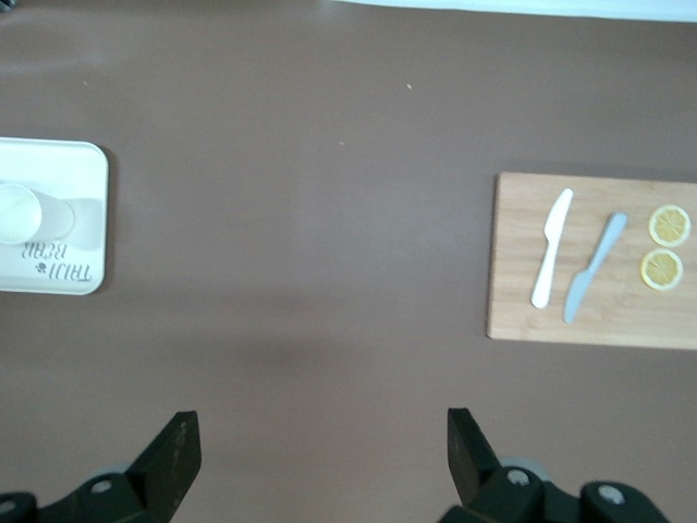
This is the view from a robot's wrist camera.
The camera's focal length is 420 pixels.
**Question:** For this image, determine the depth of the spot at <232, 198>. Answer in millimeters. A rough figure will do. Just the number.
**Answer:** 611

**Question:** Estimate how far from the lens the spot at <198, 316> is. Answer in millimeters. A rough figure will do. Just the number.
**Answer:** 617

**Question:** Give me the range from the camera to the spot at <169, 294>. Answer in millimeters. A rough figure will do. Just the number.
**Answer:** 616

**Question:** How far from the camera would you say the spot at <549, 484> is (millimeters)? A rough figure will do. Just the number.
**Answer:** 105

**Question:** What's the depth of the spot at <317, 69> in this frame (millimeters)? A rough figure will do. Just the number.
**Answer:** 605

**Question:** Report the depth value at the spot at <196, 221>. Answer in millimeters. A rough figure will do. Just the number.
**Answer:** 612

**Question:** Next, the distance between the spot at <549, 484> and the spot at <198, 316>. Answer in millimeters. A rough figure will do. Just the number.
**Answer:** 580

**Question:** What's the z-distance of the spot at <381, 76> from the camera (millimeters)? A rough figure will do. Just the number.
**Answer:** 605

